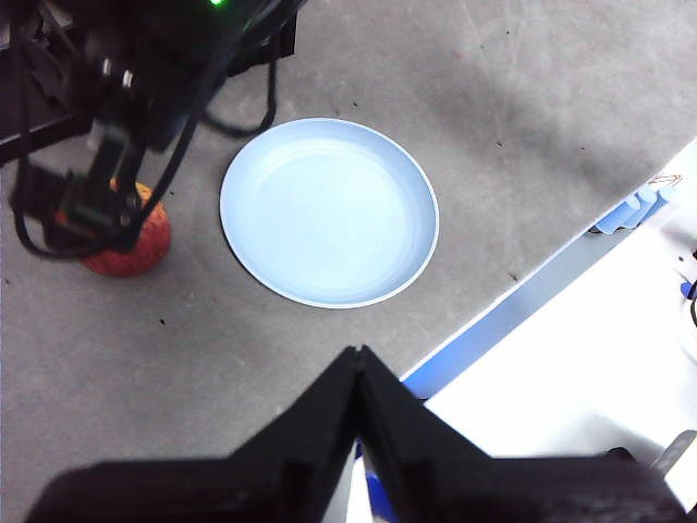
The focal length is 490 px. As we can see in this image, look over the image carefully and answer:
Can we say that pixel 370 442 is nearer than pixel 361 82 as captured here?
Yes

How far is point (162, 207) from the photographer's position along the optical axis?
1.364ft

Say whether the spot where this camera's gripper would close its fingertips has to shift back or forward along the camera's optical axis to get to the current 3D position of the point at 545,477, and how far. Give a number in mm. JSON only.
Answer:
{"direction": "back", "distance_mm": 70}

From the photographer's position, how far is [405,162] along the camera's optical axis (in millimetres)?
484

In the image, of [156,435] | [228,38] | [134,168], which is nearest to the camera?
[228,38]

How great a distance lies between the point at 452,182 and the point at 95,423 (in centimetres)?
37.9

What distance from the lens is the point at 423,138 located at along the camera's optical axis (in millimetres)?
525

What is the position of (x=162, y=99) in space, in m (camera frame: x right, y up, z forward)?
(-0.101, 0.085, 0.259)

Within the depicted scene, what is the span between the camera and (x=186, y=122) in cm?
28.2

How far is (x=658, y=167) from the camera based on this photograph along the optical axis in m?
0.564

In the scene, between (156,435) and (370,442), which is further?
(156,435)

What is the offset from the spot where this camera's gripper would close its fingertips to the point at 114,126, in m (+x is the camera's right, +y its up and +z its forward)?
(-0.133, 0.104, 0.149)

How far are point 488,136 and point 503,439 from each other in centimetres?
31.3

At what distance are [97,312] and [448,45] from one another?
0.476m

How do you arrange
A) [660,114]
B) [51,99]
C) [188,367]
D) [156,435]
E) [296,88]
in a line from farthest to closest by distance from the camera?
[660,114], [296,88], [51,99], [188,367], [156,435]

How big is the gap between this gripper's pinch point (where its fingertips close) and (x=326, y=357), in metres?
0.291

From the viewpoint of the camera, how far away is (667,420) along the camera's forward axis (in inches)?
17.06

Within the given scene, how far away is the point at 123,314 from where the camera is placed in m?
0.396

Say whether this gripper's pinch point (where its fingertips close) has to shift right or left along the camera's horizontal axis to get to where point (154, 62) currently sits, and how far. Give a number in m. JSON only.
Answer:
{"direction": "left", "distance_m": 0.099}

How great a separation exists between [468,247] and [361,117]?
7.07 inches

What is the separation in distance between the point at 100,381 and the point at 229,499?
37.2 centimetres

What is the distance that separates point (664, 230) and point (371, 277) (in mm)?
327

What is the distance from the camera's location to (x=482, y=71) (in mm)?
583

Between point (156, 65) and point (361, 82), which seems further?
point (361, 82)

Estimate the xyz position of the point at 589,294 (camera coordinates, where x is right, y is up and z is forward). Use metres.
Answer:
(0.223, -0.031, 0.475)

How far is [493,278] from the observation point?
46.6 centimetres

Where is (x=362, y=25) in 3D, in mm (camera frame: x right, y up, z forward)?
(7, 276, 579)
